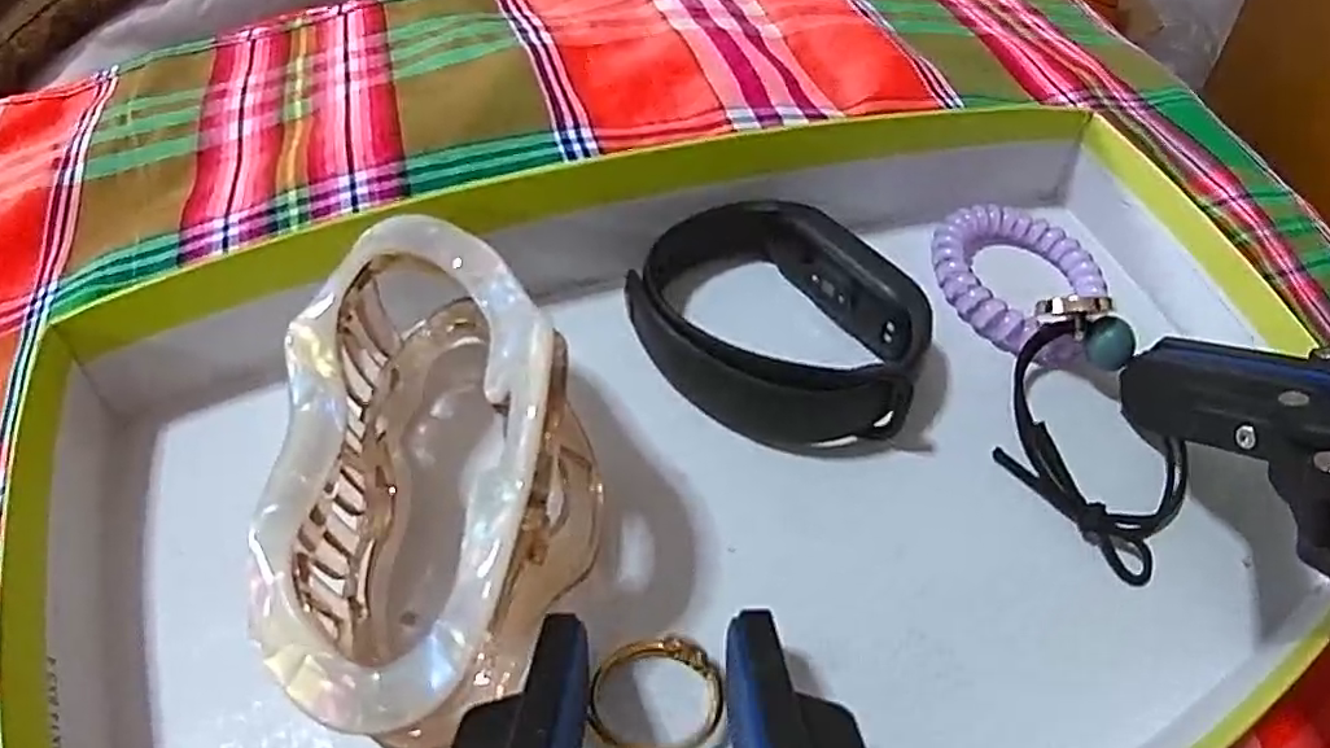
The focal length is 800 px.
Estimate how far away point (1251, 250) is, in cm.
22.0
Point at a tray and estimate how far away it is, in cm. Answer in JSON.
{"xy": [1049, 695], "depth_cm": 13.3}
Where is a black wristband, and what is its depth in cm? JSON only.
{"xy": [782, 402], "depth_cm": 15.3}
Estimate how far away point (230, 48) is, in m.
0.248
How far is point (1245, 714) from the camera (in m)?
0.099
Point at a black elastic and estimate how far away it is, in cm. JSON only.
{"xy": [1120, 537], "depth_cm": 15.1}
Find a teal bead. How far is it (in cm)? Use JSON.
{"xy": [1106, 344], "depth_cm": 16.5}
